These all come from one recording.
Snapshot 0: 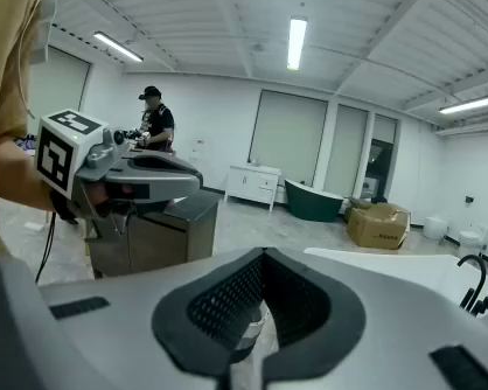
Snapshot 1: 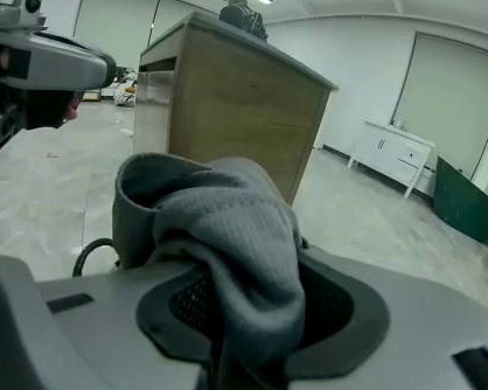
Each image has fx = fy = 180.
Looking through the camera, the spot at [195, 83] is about 0.25 m away.
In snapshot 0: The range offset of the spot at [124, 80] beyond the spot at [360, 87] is 1.31 m.
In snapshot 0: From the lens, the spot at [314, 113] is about 3.41 m away.
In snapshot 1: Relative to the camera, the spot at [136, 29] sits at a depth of 2.66 m.
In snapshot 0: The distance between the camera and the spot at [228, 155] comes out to 3.93 m.
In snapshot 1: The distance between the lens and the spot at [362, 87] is 2.26 m.
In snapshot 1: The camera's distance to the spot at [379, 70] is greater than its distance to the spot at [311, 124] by 1.45 m.
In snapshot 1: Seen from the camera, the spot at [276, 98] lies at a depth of 0.35 m.
